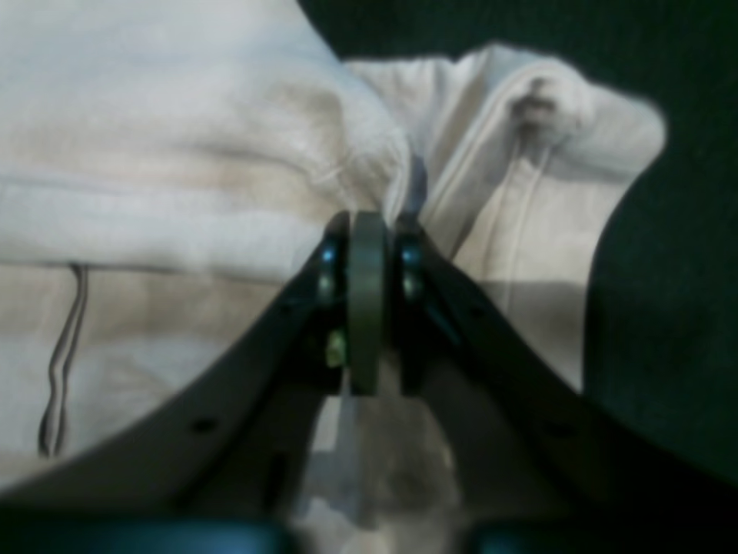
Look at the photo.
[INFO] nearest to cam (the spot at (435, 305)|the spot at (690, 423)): spot at (435, 305)
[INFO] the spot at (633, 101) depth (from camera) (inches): 4.0
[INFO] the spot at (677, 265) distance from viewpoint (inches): 4.1
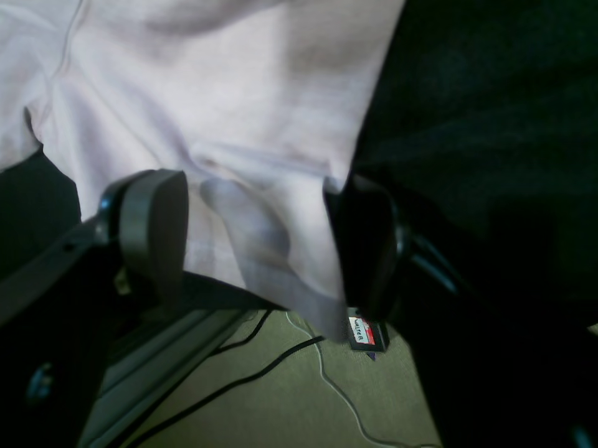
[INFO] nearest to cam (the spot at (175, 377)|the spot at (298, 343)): spot at (175, 377)
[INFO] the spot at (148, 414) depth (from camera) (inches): 13.4
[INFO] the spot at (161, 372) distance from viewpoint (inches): 13.8
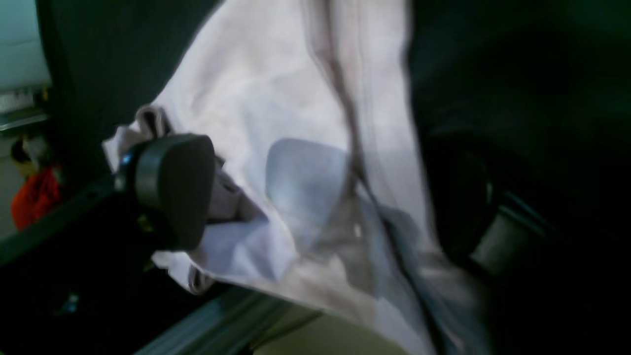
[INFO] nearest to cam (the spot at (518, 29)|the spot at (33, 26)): spot at (518, 29)
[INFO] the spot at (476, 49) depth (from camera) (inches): 2.7
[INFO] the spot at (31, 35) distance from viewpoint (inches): 19.7
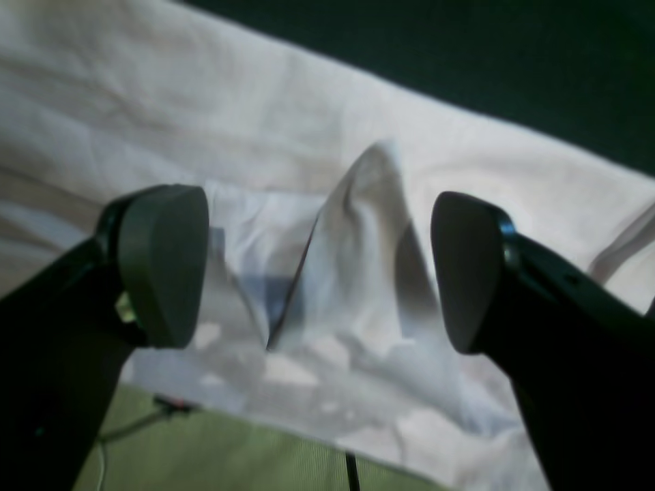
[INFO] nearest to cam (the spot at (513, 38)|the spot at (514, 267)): spot at (514, 267)
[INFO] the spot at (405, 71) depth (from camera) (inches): 7.9
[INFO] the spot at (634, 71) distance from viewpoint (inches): 8.2
